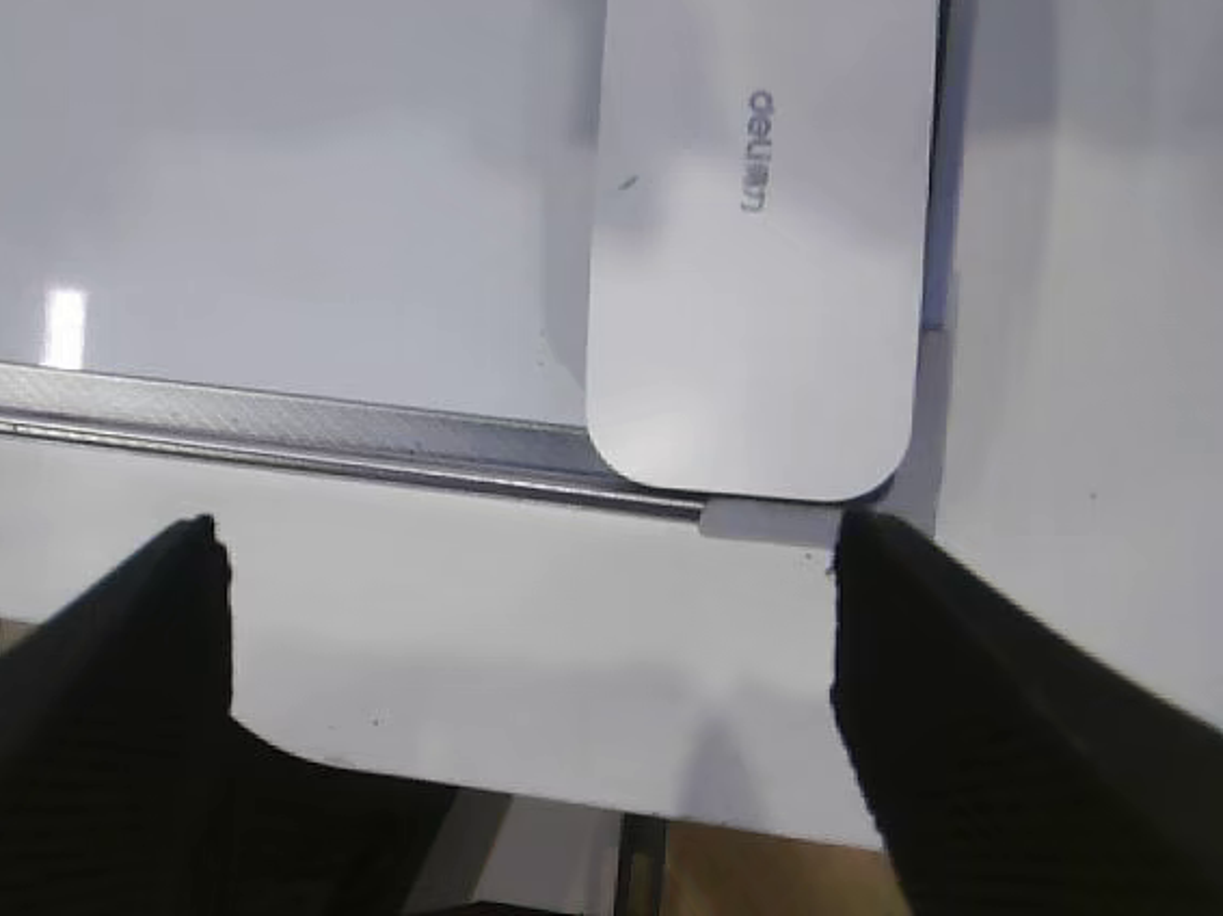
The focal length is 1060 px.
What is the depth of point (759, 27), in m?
0.209
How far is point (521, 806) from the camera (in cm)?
25.7
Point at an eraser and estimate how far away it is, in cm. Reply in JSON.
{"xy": [759, 182], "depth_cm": 20.8}
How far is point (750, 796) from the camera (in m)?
0.243
